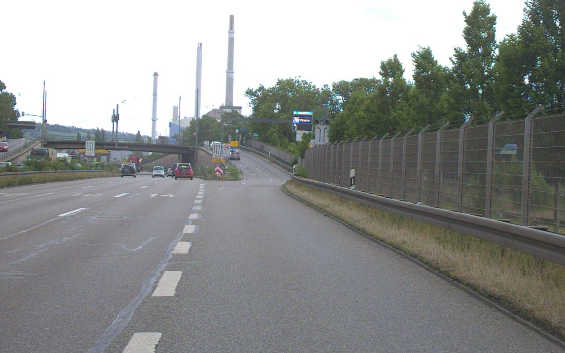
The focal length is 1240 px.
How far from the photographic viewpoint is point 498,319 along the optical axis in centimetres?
1207

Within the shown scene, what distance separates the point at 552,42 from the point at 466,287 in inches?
543

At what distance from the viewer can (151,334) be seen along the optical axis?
435 inches

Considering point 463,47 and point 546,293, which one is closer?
point 546,293

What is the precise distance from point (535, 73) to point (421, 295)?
1527cm

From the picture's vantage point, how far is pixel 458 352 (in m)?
10.0

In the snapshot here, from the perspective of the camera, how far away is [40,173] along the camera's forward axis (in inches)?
3074

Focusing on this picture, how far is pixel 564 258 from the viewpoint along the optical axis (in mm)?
12639

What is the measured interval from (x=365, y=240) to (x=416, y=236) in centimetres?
214

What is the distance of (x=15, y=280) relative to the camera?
1568 cm

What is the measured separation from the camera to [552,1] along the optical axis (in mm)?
28044

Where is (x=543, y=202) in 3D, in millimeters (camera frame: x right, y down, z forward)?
(3687, 362, 17494)

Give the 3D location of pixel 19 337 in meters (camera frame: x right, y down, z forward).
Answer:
(-2.27, 1.39, 10.70)

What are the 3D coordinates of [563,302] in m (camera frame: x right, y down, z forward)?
(2.69, 1.20, 11.85)

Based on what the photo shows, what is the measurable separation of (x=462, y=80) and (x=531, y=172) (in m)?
18.5

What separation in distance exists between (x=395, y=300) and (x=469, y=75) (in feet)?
75.5

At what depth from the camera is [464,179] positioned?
77.7 ft

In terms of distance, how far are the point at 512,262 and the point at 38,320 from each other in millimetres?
6429

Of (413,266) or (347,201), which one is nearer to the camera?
(413,266)

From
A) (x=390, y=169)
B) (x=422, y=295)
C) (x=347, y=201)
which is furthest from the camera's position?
(x=347, y=201)

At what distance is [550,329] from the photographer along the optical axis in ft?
35.6

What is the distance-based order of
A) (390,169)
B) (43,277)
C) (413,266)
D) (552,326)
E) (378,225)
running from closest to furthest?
(552,326) → (43,277) → (413,266) → (378,225) → (390,169)

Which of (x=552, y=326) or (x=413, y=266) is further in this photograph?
(x=413, y=266)
